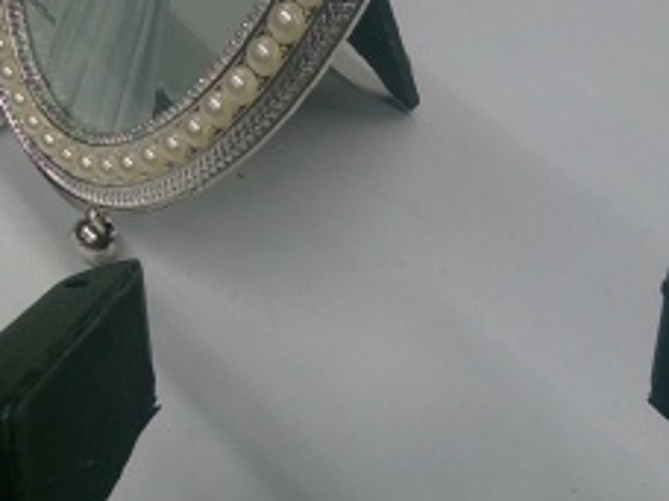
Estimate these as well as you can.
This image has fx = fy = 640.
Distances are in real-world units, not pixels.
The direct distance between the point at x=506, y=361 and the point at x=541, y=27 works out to 18.1 cm.
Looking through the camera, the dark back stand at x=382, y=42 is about 19.7 cm away.
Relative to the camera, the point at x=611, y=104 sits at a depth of 26.7 cm.
